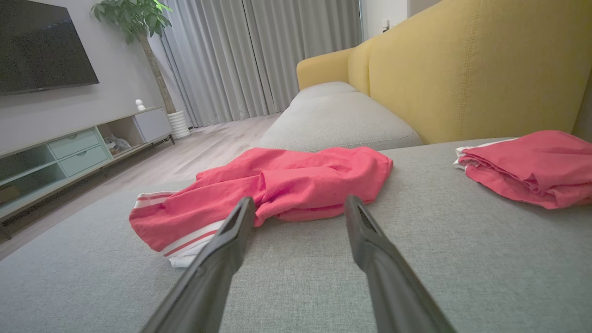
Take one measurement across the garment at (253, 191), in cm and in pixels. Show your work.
Physical size: about 33.9 cm
Edge pixels: (129, 221), (390, 159)
Size in the image = sqrt((390 - 129)^2 + (221 - 159)^2) = 268 px
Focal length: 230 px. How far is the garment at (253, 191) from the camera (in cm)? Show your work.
Depth = focal length * physical size / size in the image = 230 * 33.9 / 268 = 29.1 cm
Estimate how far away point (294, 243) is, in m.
0.257
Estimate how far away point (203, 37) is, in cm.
339.9
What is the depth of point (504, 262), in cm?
19.1
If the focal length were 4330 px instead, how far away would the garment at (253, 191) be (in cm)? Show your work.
Depth = focal length * physical size / size in the image = 4330 * 33.9 / 268 = 547.7 cm
